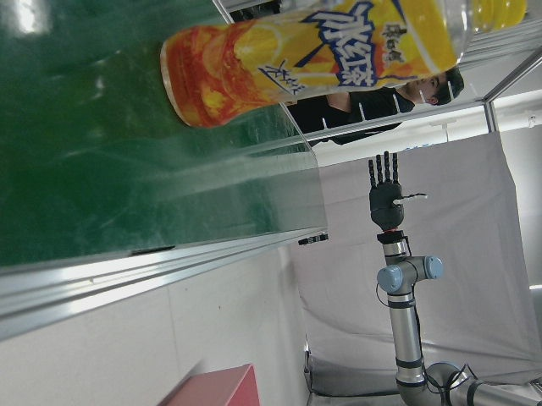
Query: Does point <341, 176> appear closer to the camera than point <281, 342> in this picture?
Result: No
Query: How far back from the lens is point <240, 208>, in cm? Round it.
Result: About 37 centimetres
Query: Tell me how far into the scene point <226, 49> sits, measured from the camera. Use cm. Round it.
Result: About 25 centimetres
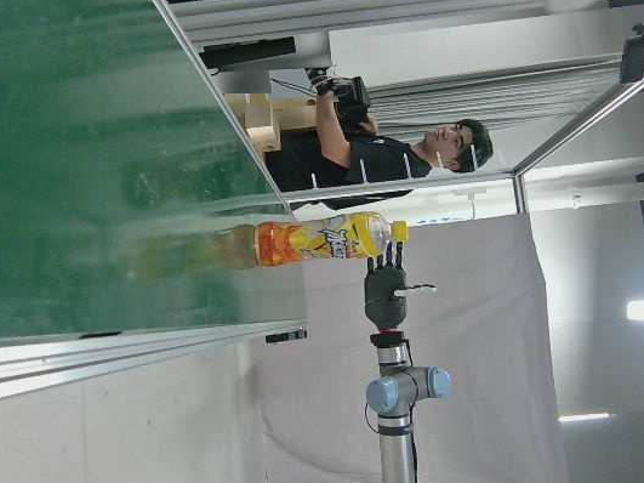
Query: Does point <332, 268> appear closer to the camera than point <64, 128> in this picture?
Result: No
Query: How far back from the lens is point <231, 426>, in cm? Round it.
Result: About 138 centimetres
Query: Tell me how far into the scene point <182, 399> sits, measured from the camera. Use cm. Round it.
Result: About 103 centimetres
